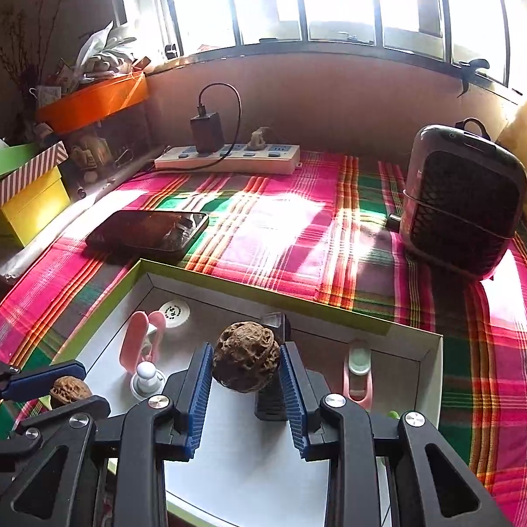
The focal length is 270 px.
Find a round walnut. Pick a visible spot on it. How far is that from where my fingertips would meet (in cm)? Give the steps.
Where the fingertips would meet: pixel (245, 357), depth ≈ 12.9 cm
Round walnut: pixel (245, 357), depth ≈ 10.5 cm
Ahead = object depth − fingertip depth = 10.5 − 12.9 = -2.4 cm
Right of the fingertips ≈ 0.0 cm
Down from the fingertips ≈ -0.7 cm
Total distance = √(ahead² + right² + down²) = √((-2.4)² + 0.0² + (-0.7)²) = 2.5 cm
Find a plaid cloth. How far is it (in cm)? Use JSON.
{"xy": [309, 235], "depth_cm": 27.4}
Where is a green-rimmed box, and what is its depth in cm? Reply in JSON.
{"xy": [248, 487], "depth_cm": 12.4}
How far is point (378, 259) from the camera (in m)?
0.236
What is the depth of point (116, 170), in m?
0.518
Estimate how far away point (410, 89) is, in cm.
31.5
